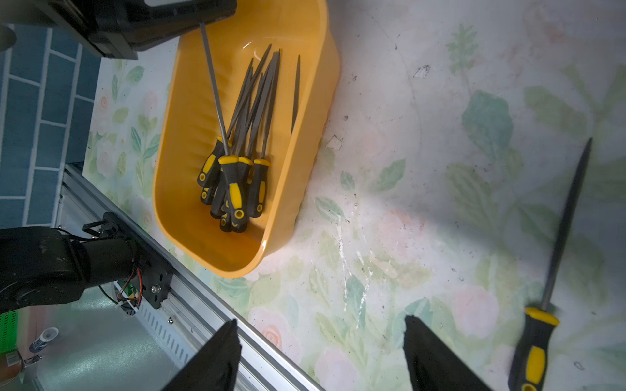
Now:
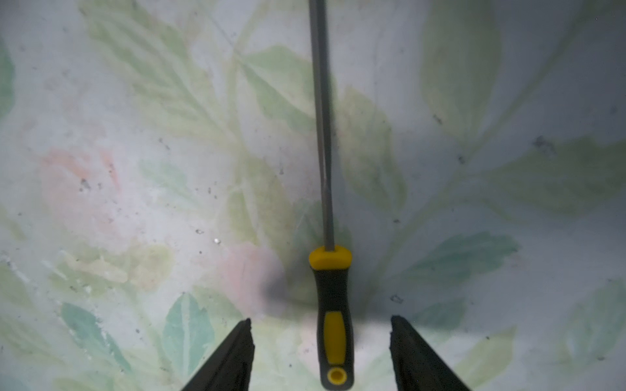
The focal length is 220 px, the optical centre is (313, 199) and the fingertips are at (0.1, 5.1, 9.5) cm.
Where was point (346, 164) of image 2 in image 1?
[565, 269]
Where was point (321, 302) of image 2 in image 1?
[527, 339]
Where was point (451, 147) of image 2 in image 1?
out of view
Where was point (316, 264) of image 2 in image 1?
[532, 314]
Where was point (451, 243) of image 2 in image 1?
out of view
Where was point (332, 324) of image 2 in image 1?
[535, 356]
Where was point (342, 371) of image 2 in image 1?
[533, 388]
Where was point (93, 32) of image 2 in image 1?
[448, 174]
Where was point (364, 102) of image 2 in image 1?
[588, 243]
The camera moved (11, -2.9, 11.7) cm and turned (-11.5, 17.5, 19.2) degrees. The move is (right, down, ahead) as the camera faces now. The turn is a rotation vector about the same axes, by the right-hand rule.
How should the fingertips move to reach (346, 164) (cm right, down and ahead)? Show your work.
Match in image 1: (565, 269)
Lens distortion: small
Corrected for the turn = (565, 269) rotated by (11.5, -17.5, -19.2) degrees = (447, 157)
Shift in x = 447 - 346 = 101 px
Pixels from centre = 447 - 313 = 134 px
Depth = (focal length * move right - pixels from centre * move ahead) / shift = (220 * 11 - 134 * 11.7) / 101 = (2420 - 1567.8) / 101 = 852.2 / 101 = 8.4 cm
Right of the camera = (x - centre x) * depth / focal length = (346 - 313) * 8.4 / 220 = 1.3 cm
Down from the camera = (y - centre y) * depth / focal length = (164 - 199) * 8.4 / 220 = -1.3 cm
From the fingertips = (right, down, depth) - fingertips = (1.3, -1.3, 8.4) - (0.1, 5.1, 9.5) = (1.2, -6.4, -1.1) cm
Between the fingers? no
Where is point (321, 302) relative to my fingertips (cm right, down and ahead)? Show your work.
Match in image 1: (527, 339)
Lens distortion: small
Corrected for the turn = (527, 339) rotated by (11.5, -17.5, -19.2) degrees = (433, 216)
Shift in x = 433 - 321 = 112 px
Pixels from centre = 433 - 313 = 120 px
Depth = (focal length * move right - pixels from centre * move ahead) / shift = (220 * 11 - 120 * 11.7) / 112 = (2420 - 1404) / 112 = 1016 / 112 = 9.1 cm
Right of the camera: about 0.3 cm
Down from the camera: about 4.0 cm
From the fingertips = (right, down, depth) - fingertips = (0.3, 4.0, 9.1) - (0.1, 5.1, 9.5) = (0.2, -1.1, -0.4) cm
Between the fingers? maybe
